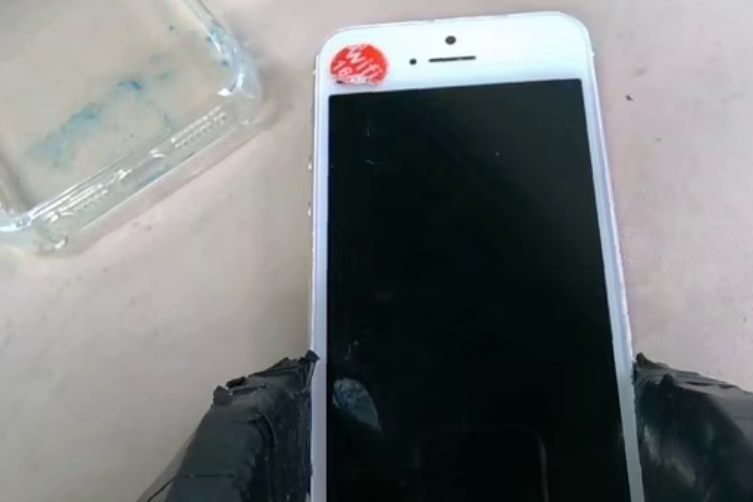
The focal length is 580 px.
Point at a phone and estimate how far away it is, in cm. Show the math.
Pixel: (471, 326)
Edge pixels: (314, 353), (630, 332)
Apparent span = √((630 - 314)² + (353 - 332)²) = 317 px
Real span ≈ 5.5 cm
Distance from the camera = focal length × real span / apparent span = 580 × 5.5 / 317 = 10.1 cm
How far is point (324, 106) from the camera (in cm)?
11.7
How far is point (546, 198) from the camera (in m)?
0.108
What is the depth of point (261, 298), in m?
0.117
